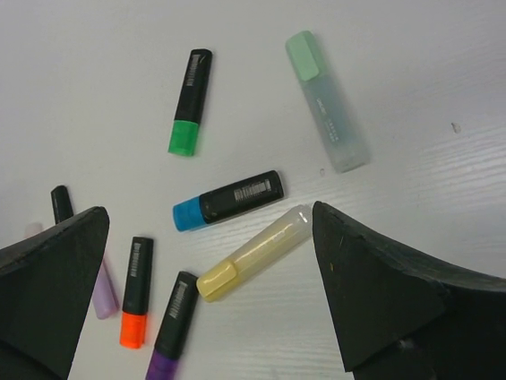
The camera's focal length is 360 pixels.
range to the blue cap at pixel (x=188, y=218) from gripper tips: 17.3 cm
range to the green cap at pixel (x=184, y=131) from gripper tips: 19.5 cm
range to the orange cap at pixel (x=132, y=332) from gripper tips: 24.8 cm
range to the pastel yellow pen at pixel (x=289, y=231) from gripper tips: 13.7 cm
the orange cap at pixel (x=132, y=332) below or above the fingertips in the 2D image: below
